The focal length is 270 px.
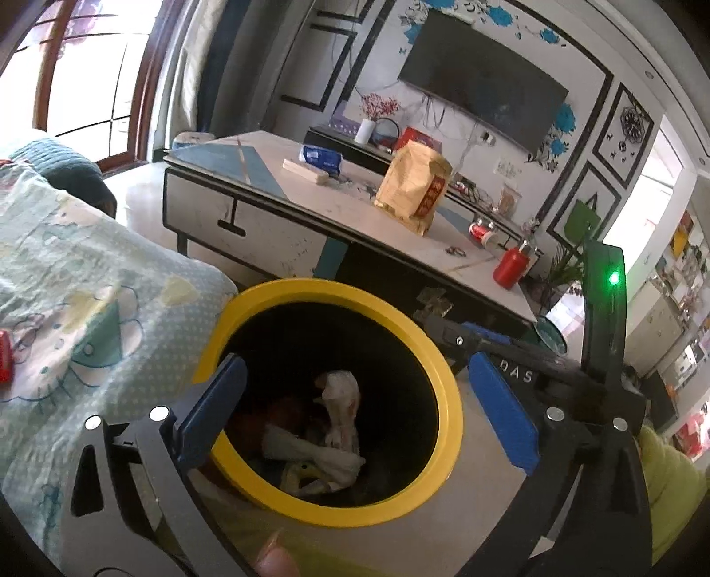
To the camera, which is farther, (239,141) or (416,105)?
(416,105)

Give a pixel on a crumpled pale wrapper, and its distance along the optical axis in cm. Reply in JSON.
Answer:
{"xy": [340, 391], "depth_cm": 33.8}

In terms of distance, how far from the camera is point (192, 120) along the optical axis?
1.384 m

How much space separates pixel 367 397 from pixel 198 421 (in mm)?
345

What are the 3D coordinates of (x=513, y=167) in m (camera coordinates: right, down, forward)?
(1.284, -0.936, 1.810)

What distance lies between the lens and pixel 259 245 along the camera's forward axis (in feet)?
2.555

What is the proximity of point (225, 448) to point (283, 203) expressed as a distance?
0.623 m

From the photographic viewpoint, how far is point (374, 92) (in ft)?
5.962

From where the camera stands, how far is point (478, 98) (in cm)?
157.7

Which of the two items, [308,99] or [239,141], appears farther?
[308,99]

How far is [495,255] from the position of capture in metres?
1.039

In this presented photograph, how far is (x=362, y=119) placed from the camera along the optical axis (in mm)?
1949

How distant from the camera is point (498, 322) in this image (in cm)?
75.2

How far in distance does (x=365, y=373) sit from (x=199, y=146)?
935 mm

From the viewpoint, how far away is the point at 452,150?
6.271ft

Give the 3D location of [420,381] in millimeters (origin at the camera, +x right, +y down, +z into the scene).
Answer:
(80, 121, 313)

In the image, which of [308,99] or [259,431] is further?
[308,99]

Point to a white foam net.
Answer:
[311,448]

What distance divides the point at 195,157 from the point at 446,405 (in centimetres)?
91.5
